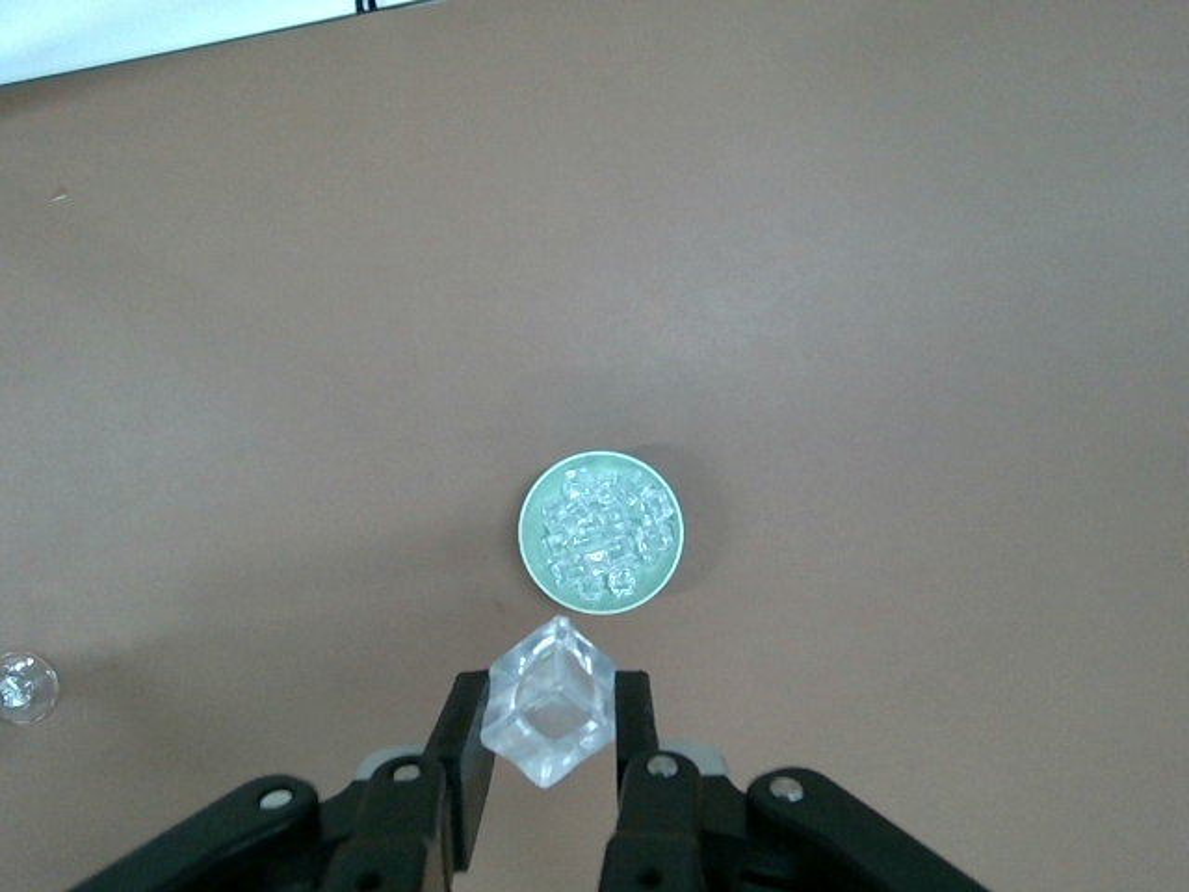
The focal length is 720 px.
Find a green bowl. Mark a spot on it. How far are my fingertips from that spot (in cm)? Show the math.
Where the fingertips would meet: pixel (551, 710), depth ≈ 16.4 cm
Green bowl: pixel (651, 580), depth ≈ 59.6 cm
Ahead = object depth - fingertip depth = 59.6 - 16.4 = 43.2 cm
Right of the fingertips ≈ 5.4 cm
Down from the fingertips ≈ 4.9 cm
Total distance = √(ahead² + right² + down²) = √(43.2² + 5.4² + 4.9²) = 43.8 cm
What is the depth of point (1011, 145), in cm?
60.8
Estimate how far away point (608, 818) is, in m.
0.654
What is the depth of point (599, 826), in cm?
65.5
